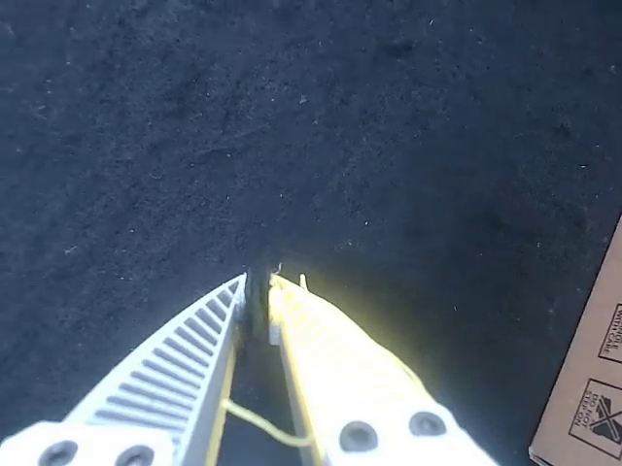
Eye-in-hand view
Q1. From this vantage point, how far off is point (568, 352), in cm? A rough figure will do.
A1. 18 cm

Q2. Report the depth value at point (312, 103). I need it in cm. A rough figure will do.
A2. 17 cm

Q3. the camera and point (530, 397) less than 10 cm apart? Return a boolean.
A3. false

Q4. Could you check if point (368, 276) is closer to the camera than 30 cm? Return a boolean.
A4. true

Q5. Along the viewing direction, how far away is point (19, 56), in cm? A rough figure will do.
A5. 16 cm

